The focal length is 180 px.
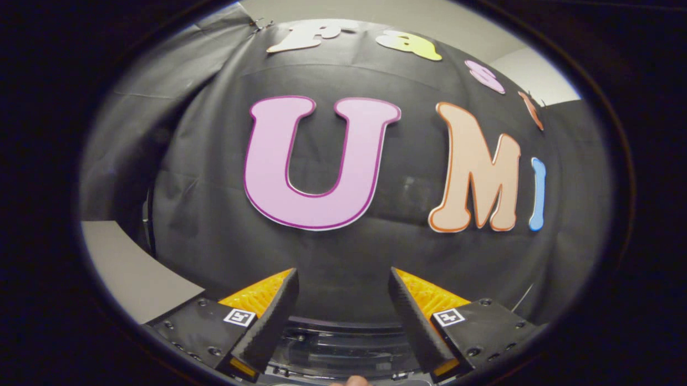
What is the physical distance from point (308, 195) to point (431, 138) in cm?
27.2

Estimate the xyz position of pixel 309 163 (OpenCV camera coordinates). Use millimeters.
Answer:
(-64, -63, 330)

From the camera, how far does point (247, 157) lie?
1.121 ft

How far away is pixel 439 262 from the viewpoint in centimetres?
30.7

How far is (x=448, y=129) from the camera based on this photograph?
1.037 feet

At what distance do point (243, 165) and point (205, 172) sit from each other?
126 millimetres

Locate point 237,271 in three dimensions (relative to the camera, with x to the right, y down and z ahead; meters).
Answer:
(-0.245, 0.200, 0.325)

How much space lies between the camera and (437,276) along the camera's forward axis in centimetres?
30.7

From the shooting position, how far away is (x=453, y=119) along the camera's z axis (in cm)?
31.0

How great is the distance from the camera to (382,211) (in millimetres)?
317

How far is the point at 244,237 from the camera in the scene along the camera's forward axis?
0.332 metres

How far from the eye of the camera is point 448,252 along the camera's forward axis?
1.004 ft

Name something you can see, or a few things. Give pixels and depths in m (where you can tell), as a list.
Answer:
- thin cable (523, 297)
- washing machine (345, 345)
- black cloth wall (212, 217): 0.343 m

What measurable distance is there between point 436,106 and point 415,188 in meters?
0.214

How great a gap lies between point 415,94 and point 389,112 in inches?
3.75
